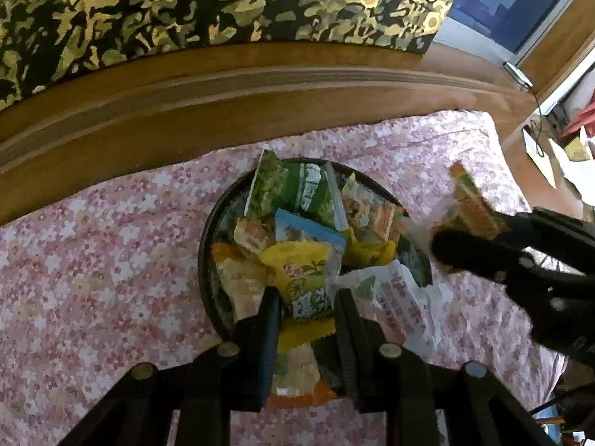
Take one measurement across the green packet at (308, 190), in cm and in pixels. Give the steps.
Physical span: about 5.9 cm
Edges: (252, 183), (340, 195)
Apparent span = sqrt((340 - 252)^2 + (195 - 183)^2) = 89 px
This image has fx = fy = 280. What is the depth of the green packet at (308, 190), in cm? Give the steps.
Depth = focal length * physical span / apparent span = 280 * 5.9 / 89 = 18.6 cm
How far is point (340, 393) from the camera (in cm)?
15.0
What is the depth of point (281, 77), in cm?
17.1
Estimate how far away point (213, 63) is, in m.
0.154
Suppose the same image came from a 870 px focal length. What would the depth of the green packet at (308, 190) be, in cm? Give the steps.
Depth = focal length * physical span / apparent span = 870 * 5.9 / 89 = 57.7 cm
